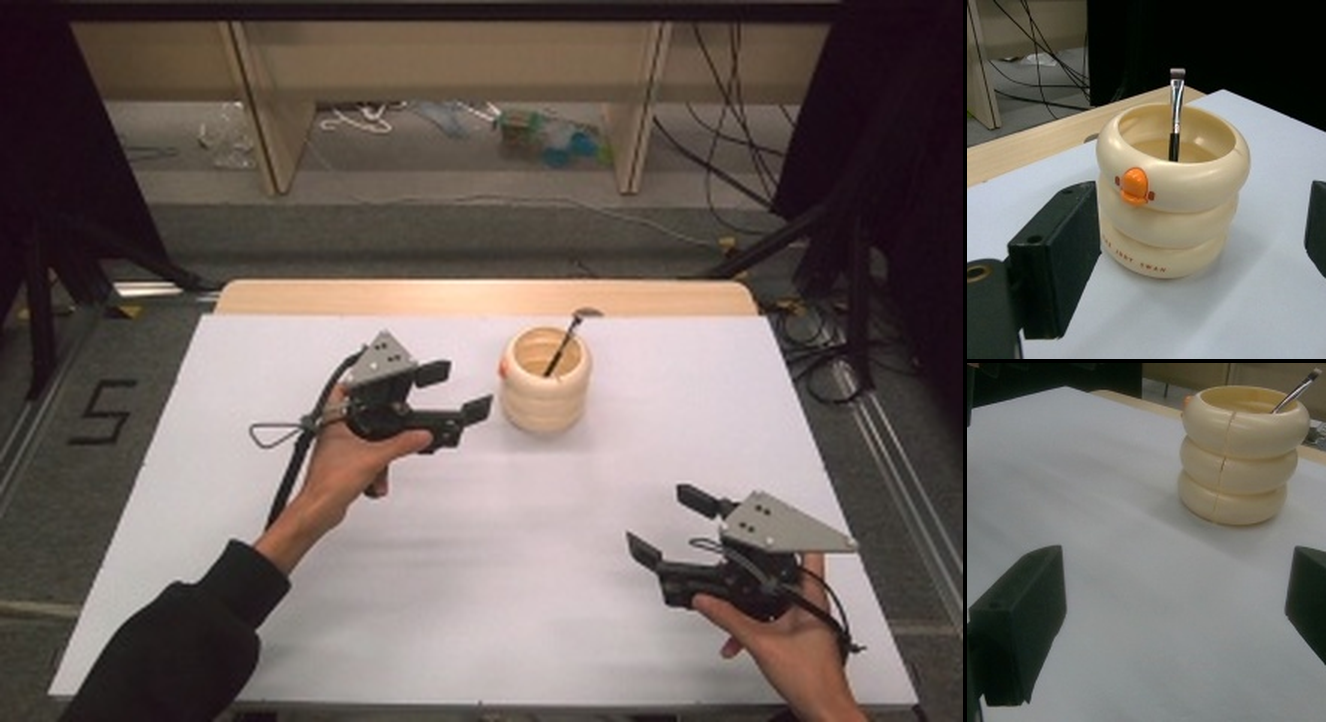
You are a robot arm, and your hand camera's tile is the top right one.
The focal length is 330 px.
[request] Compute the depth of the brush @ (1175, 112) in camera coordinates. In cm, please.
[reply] 23.8 centimeters from the camera.
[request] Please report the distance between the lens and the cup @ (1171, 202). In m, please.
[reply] About 0.188 meters from the camera.
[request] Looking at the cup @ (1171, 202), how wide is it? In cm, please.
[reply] 9.6 centimeters or so.
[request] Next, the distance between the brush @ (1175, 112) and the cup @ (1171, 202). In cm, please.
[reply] They're about 8.0 centimeters apart.
